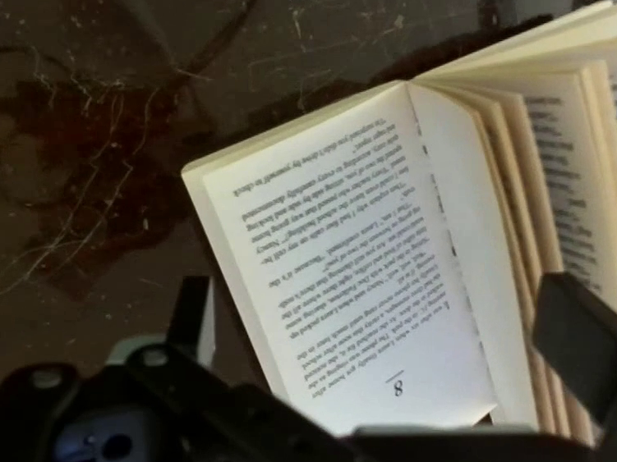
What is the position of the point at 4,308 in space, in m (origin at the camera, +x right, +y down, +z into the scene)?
(-0.124, 0.032, 0.239)

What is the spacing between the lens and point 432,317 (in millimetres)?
276

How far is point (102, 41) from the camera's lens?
23.2 centimetres

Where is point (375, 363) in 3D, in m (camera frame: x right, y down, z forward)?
(0.028, 0.056, 0.260)

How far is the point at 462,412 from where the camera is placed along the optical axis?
29.2 cm

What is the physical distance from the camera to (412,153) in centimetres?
26.2

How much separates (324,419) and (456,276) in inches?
3.55

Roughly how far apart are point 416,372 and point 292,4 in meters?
0.170

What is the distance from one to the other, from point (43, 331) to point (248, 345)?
3.53 inches

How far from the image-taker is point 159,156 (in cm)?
24.8

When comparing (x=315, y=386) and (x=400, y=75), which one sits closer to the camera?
(x=315, y=386)

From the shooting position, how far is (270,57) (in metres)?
0.256

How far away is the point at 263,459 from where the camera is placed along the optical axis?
8.2 cm

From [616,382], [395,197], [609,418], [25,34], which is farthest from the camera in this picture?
[395,197]

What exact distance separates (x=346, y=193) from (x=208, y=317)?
4.40 inches

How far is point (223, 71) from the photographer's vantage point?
0.250m

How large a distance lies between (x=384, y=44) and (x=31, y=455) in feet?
0.760

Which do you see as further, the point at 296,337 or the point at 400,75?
the point at 400,75

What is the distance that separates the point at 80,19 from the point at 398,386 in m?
0.202

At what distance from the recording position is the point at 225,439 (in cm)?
8.8

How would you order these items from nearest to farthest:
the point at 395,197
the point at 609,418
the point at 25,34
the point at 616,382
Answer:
the point at 609,418
the point at 616,382
the point at 25,34
the point at 395,197

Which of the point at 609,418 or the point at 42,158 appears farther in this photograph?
the point at 42,158

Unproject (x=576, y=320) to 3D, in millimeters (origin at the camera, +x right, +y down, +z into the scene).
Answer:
(62, 21, 146)
